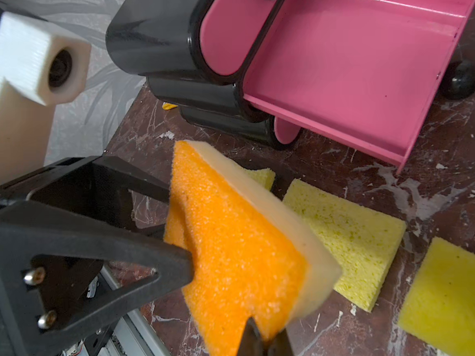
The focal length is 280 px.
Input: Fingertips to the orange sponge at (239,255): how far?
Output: Something like 2.5 centimeters.
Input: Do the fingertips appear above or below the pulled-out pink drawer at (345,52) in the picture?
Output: In the picture, the fingertips are below the pulled-out pink drawer at (345,52).
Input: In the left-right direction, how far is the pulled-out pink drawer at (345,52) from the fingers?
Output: 8.6 centimeters to the right, roughly.
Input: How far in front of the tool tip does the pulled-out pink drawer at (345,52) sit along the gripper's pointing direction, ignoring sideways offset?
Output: 25.1 centimeters along the approach axis.
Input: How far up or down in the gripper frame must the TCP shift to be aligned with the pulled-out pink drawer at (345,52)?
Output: Go 6.4 centimeters up.
